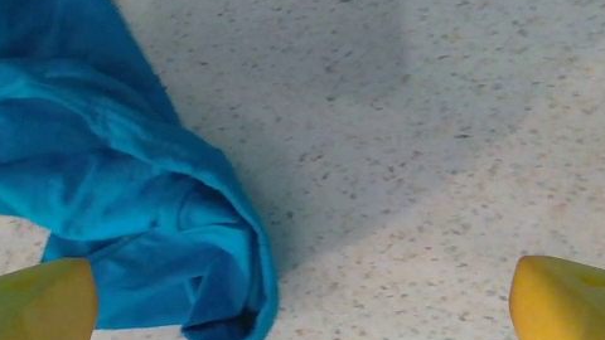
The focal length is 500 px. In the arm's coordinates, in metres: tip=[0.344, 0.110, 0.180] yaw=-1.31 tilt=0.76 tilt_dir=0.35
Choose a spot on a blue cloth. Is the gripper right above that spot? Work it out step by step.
Blue cloth: at (30, 107)
Where the gripper would land: (329, 262)
Gap right in the image ≈ -0.157 m
Gap up in the image ≈ 0.080 m
Image right, in the arm's axes = (cos(yaw), sin(yaw)) = (cos(-1.31), sin(-1.31)) = (0.258, -0.966)
Image up, in the arm's axes = (-sin(yaw), cos(yaw)) = (0.966, 0.258)
Move = gap right × image right + gap up × image up = -0.157 × (0.258, -0.966) + 0.080 × (0.966, 0.258) = (0.037, 0.172) m
Goal = tip + move = (0.344, 0.110) + (0.037, 0.172) = (0.381, 0.282) m
Distance to move = √(0.037² + 0.172²) = 0.176 m
Lined up (within 0.02 m)? 0.176 ≥ 0.02, so no
